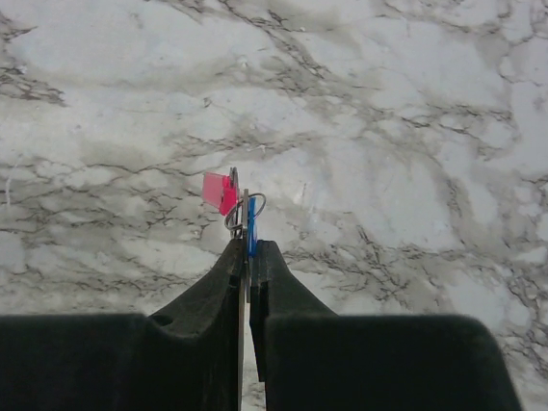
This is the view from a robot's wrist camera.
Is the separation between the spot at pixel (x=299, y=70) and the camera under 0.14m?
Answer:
no
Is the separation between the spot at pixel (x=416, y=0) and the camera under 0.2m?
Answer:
no
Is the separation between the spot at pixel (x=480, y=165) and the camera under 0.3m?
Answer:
no
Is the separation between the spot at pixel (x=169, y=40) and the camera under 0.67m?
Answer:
yes
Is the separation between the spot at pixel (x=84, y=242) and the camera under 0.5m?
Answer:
yes
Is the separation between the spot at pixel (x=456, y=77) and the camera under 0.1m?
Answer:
no
